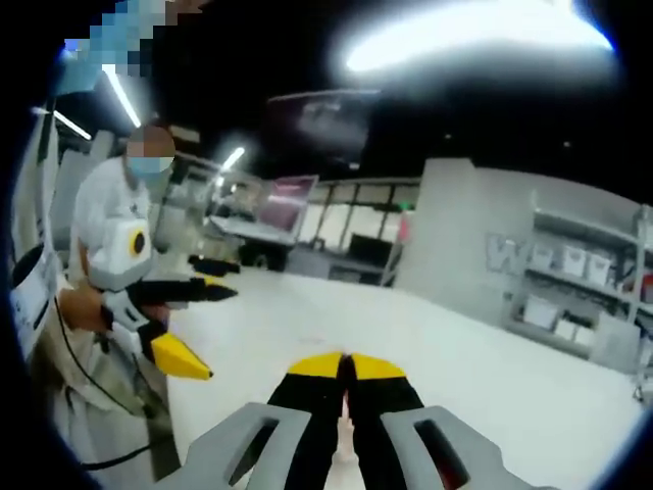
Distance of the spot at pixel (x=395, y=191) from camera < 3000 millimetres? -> no
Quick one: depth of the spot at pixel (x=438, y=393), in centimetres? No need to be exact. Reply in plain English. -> The distance from the camera to the spot at pixel (x=438, y=393) is 27 centimetres.
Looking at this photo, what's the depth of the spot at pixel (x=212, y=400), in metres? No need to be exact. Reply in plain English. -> The spot at pixel (x=212, y=400) is at a depth of 0.15 metres.
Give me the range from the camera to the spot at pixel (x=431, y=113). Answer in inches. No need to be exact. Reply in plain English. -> In camera coordinates, the spot at pixel (x=431, y=113) has a depth of 87 inches.
